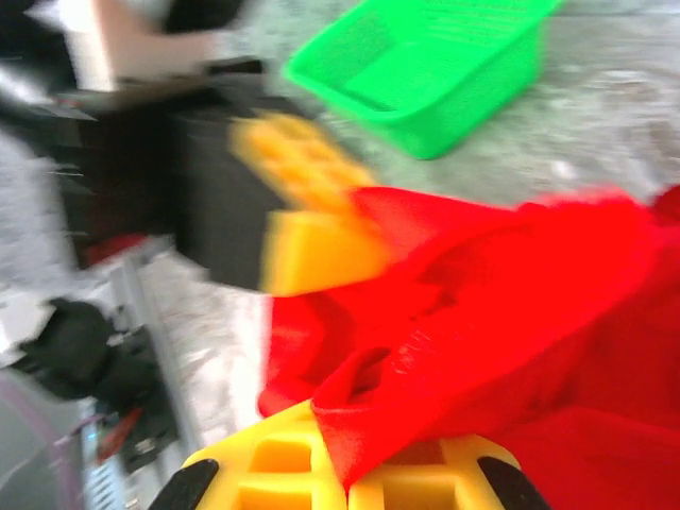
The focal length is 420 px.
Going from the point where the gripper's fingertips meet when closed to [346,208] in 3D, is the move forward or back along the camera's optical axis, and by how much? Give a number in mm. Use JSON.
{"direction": "forward", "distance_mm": 41}

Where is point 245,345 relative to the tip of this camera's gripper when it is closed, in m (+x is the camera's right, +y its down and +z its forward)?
(-0.108, 0.066, 0.371)

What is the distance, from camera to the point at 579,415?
23.1 centimetres

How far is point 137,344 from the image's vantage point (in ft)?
1.783

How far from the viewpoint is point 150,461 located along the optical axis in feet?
1.383

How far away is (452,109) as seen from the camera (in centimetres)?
45.7

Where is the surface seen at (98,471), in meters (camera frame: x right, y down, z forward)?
(-0.266, 0.236, 0.450)

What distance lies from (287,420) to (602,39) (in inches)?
24.53

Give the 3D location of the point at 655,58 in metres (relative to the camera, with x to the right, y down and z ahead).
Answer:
(0.343, -0.215, 0.449)

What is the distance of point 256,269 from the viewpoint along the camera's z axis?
5.42 inches

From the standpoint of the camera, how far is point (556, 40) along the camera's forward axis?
55.2cm

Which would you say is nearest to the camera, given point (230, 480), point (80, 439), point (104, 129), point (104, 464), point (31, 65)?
point (230, 480)

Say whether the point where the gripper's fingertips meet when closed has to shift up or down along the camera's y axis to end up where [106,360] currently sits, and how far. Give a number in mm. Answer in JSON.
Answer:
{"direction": "down", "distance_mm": 76}

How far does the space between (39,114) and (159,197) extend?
0.197 feet

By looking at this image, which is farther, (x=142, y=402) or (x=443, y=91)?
(x=142, y=402)

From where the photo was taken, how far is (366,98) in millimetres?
682

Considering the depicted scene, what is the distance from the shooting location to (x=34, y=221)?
629 millimetres

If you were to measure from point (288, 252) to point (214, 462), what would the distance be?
0.072 meters

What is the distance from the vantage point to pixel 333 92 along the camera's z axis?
0.533m

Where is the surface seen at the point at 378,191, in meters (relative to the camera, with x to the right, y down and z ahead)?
(0.012, -0.020, 0.133)

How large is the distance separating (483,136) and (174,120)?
443 mm

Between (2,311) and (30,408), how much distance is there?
0.994 feet

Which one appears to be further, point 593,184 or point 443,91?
point 443,91

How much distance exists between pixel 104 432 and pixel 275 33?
2.101 ft

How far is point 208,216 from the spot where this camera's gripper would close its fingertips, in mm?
79

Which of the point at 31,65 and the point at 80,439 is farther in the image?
the point at 80,439

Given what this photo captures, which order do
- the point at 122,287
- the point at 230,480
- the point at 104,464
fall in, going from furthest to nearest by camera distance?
the point at 122,287
the point at 104,464
the point at 230,480
